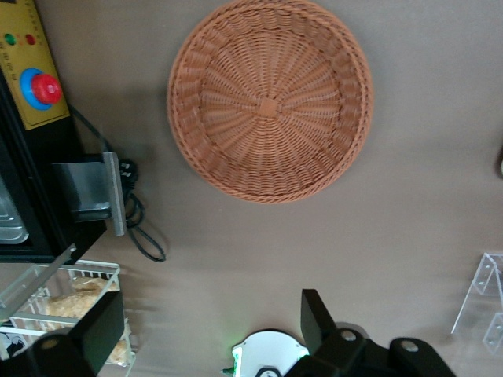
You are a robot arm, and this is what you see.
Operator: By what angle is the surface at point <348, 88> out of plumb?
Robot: roughly 33°
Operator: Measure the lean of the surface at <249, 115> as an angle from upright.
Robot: roughly 89°
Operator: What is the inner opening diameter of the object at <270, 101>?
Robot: roughly 275 millimetres
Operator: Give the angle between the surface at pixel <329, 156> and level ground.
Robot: roughly 49°
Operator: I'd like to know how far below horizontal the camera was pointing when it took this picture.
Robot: roughly 64°
